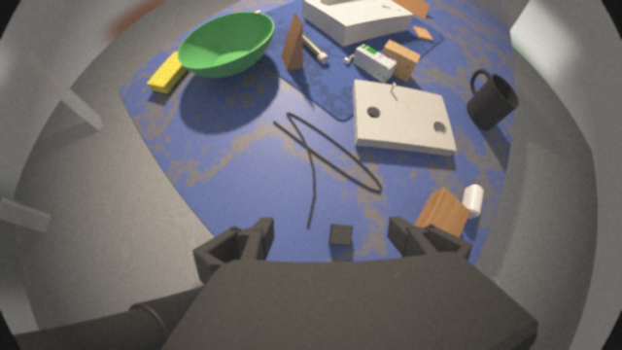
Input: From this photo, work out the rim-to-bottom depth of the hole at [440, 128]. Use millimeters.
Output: 11
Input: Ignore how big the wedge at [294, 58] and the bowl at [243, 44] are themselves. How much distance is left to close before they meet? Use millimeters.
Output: 25
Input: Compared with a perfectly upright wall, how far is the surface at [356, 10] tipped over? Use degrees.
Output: 90
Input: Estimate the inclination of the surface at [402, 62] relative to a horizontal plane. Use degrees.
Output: 89
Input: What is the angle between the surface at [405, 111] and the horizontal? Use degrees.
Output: 0
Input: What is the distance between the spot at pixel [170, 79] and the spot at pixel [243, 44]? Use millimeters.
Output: 161
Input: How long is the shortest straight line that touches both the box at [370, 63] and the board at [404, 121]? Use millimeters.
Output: 20
